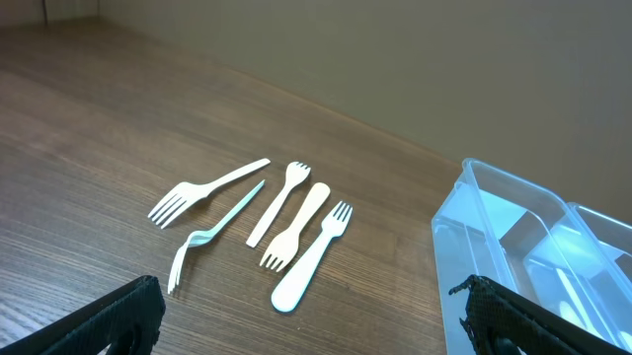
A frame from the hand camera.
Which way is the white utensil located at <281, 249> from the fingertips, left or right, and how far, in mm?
left 33 mm
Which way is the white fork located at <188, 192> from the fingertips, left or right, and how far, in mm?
left 126 mm
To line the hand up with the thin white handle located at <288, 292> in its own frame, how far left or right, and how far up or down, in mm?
left 24 mm, then down 138 mm
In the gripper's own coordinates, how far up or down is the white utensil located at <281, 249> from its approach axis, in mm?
down 126 mm
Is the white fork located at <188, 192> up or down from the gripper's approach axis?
down
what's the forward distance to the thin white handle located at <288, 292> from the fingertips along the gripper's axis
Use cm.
about 13.4 cm
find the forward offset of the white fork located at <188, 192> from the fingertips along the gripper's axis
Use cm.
about 20.5 cm
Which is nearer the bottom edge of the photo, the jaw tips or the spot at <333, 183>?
the jaw tips
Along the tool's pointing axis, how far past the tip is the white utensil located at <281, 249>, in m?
about 0.177 m
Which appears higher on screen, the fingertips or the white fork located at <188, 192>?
the white fork located at <188, 192>
